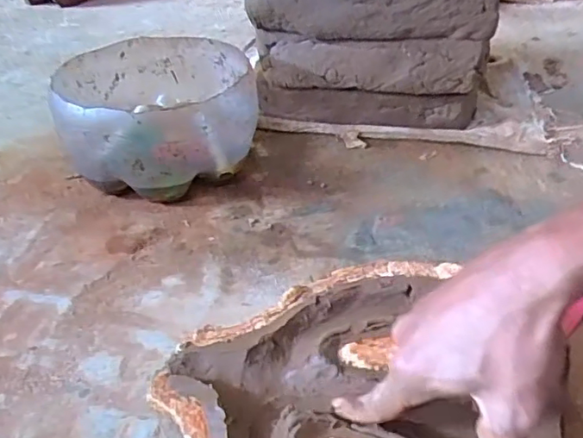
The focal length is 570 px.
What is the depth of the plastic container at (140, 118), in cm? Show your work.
Endpoints: (49, 108), (259, 108)
Physical size ≈ 26.4 cm
Size in the image = 259 − 49 = 210 px
Depth = focal length × physical size ÷ size in the image = 570 × 26.4 ÷ 210 = 71.7 cm
